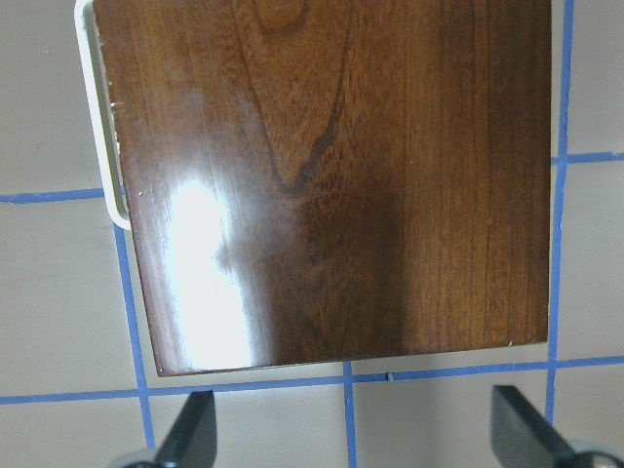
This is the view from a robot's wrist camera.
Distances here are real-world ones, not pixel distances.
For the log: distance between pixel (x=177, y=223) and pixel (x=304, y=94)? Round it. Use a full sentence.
distance from pixel (x=177, y=223) to pixel (x=304, y=94) is roughly 4 inches
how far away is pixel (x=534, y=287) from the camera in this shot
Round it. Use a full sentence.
The range from the camera to pixel (x=534, y=287) is 12 inches.
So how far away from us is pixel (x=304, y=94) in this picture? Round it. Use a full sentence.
Looking through the camera, pixel (x=304, y=94) is about 10 inches away.
